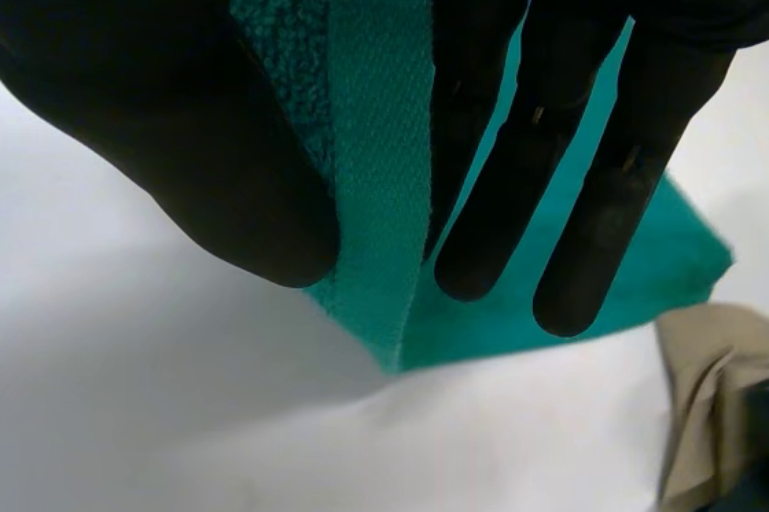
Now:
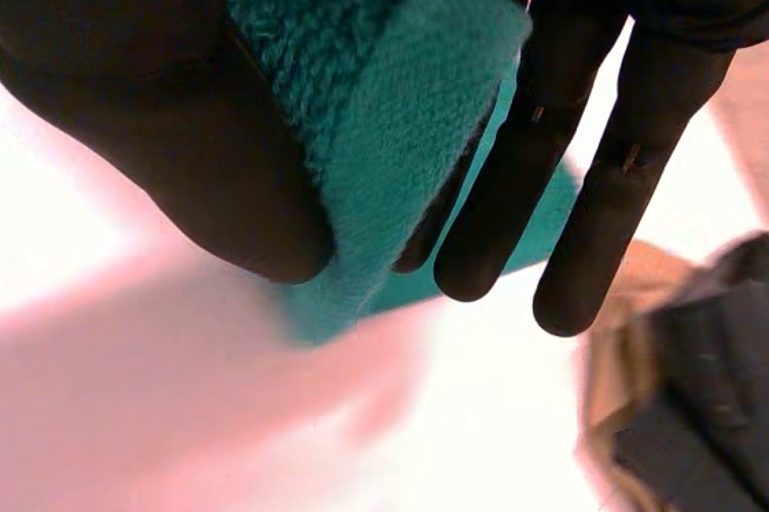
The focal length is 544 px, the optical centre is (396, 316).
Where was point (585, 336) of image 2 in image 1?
[672, 401]
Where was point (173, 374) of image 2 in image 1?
[267, 394]
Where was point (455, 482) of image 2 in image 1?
out of view
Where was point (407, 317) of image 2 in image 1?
[492, 362]
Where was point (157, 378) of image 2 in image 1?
[252, 396]
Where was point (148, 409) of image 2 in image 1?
[241, 425]
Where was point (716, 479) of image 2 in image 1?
out of view
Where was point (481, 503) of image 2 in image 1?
out of view
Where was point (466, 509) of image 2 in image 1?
out of view
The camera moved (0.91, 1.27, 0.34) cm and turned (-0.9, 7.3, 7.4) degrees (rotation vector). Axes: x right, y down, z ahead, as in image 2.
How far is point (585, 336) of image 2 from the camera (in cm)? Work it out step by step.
Match in image 1: (672, 401)
Lens distortion: small
Corrected for the turn = (672, 401) rotated by (0.9, -7.3, -7.4) degrees = (597, 358)
Disparity in y = 358 - 336 = 22 px
Pixels from centre = 358 - 316 = 42 px
Depth = (focal length * move down - pixels from centre * move ahead) / disparity = (544 * 1.27 - 42 * 0.34) / 22 = (690.88 - 14.28) / 22 = 676.6 / 22 = 30.8 cm
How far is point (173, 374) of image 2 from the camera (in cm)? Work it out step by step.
Match in image 1: (267, 394)
Lens distortion: small
Corrected for the turn = (267, 394) rotated by (0.9, -7.3, -7.4) degrees = (203, 409)
Disparity in y = 409 - 374 = 35 px
Pixels from centre = 409 - 316 = 93 px
Depth = (focal length * move down - pixels from centre * move ahead) / disparity = (544 * 1.27 - 93 * 0.34) / 35 = (690.88 - 31.62) / 35 = 659.26 / 35 = 18.8 cm
